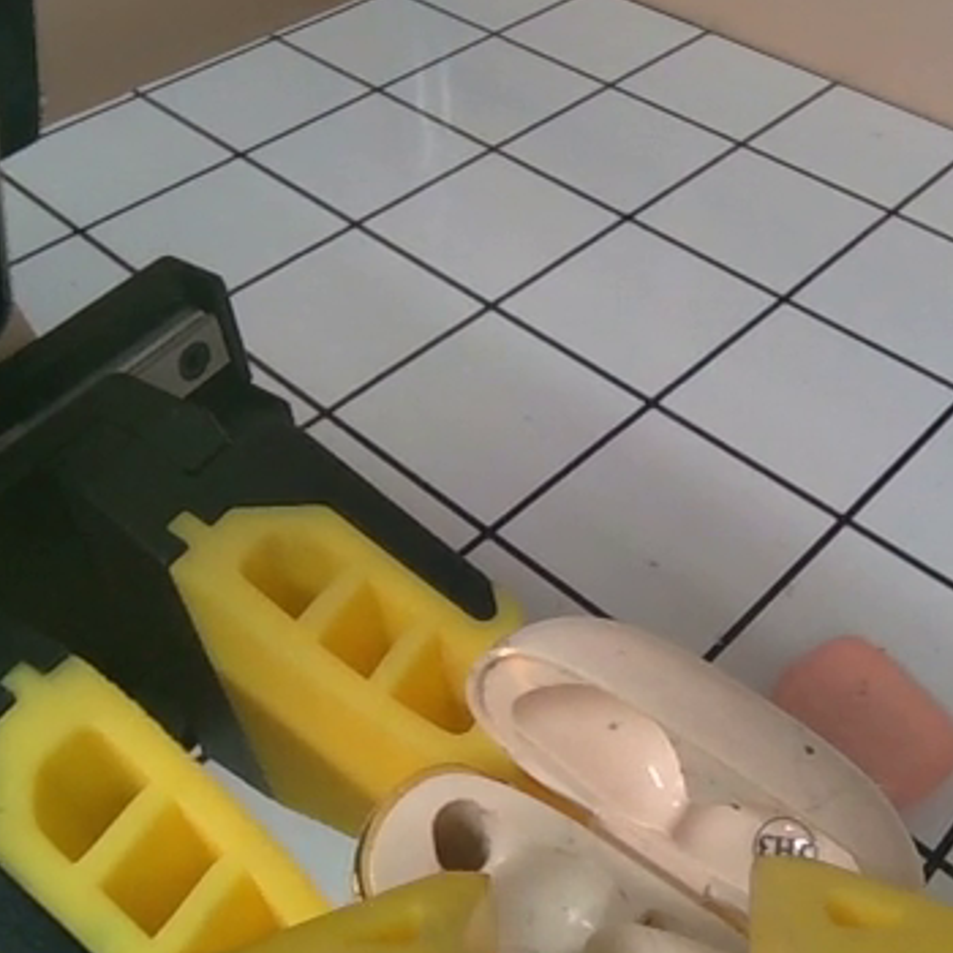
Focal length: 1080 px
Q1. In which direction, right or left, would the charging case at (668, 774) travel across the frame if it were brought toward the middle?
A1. left

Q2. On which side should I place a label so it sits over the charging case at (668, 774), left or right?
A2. right

